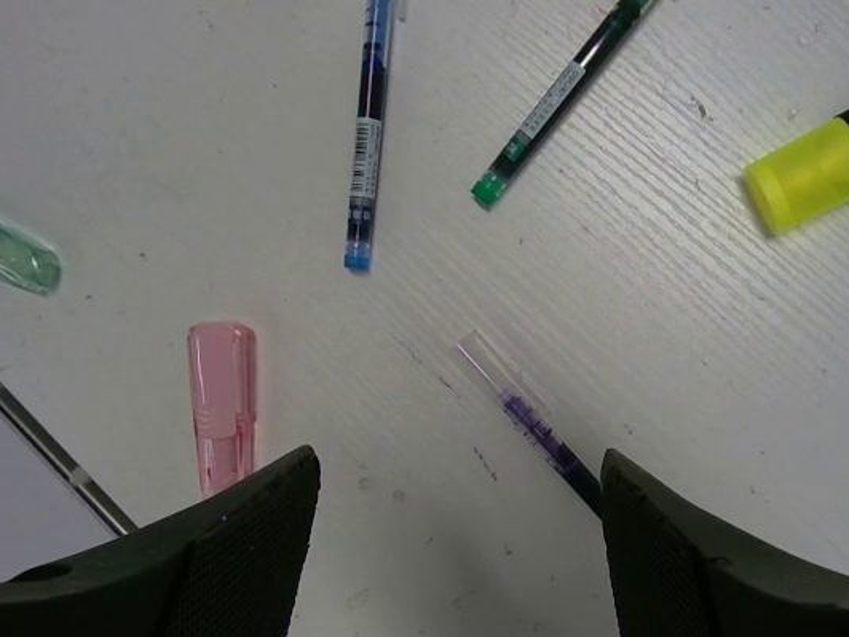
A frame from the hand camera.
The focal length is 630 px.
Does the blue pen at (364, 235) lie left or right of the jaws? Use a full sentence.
To grasp the blue pen at (364, 235), the jaws have to slide left.
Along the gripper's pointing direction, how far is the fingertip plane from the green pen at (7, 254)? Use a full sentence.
Depth-wise, along the approach, the green pen at (7, 254) lies in front of the fingers by 145 millimeters.
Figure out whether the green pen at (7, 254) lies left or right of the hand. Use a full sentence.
To grasp the green pen at (7, 254), the jaws have to slide left.
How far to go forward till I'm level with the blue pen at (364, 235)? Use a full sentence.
The forward offset of the blue pen at (364, 235) from the gripper's fingertips along the approach axis is 123 millimeters.
